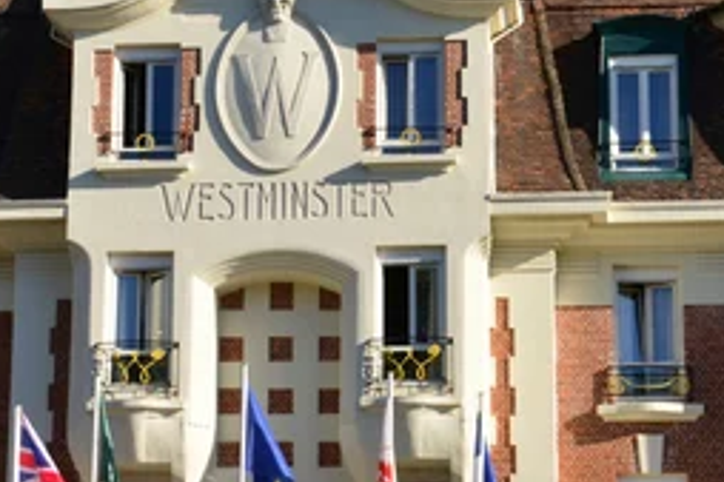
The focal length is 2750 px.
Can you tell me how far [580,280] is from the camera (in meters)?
37.6

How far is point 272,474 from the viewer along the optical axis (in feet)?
110

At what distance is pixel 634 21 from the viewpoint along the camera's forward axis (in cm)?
3865

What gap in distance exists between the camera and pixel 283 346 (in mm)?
36787

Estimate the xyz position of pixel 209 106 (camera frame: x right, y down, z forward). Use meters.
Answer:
(-2.07, -1.82, 37.24)

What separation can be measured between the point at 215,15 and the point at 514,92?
426cm

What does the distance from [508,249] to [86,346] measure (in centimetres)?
583

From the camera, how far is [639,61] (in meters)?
38.6

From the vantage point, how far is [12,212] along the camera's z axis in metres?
36.9

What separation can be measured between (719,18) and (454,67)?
4079 mm

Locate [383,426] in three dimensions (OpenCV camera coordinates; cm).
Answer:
(27, 234, 3476)

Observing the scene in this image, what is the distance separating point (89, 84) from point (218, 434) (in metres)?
5.16

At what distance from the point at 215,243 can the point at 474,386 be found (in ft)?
13.0

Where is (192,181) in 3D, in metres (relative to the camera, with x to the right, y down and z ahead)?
(-2.28, -0.81, 36.93)

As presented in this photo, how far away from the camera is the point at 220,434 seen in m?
36.4

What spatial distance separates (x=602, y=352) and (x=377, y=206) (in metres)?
3.66

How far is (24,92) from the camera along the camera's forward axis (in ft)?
127

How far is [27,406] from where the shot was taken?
3680cm
